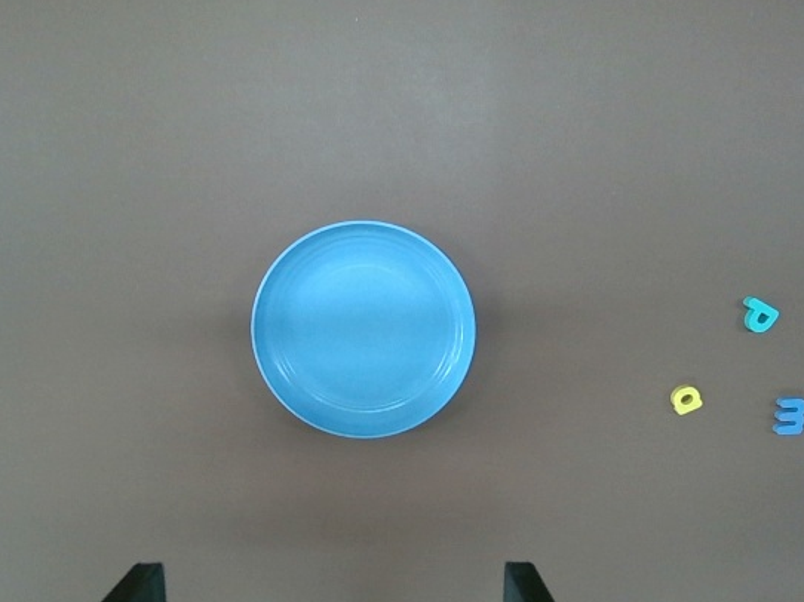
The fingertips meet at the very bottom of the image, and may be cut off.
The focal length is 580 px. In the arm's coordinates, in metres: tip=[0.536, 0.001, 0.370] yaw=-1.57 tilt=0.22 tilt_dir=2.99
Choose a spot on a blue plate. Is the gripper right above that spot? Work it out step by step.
Blue plate: at (362, 310)
Where the gripper would land: (373, 303)
Gap right in the picture ≈ -0.011 m
Gap up in the picture ≈ -0.006 m
Picture right, in the arm's axes = (cos(yaw), sin(yaw)) = (cos(-1.57), sin(-1.57)) = (0.001, -1.000)
Picture up, in the arm's axes = (-sin(yaw), cos(yaw)) = (1.000, 0.001)
Move = gap right × picture right + gap up × picture up = -0.011 × (0.001, -1.000) + (-0.006) × (1.000, 0.001) = (-0.006, 0.011) m
Target = tip + move = (0.536, 0.001) + (-0.006, 0.011) = (0.530, 0.012) m
Length of the move = √((-0.006)² + 0.011²) = 0.013 m
Lined up (within 0.02 m)? 0.013 < 0.02, so yes
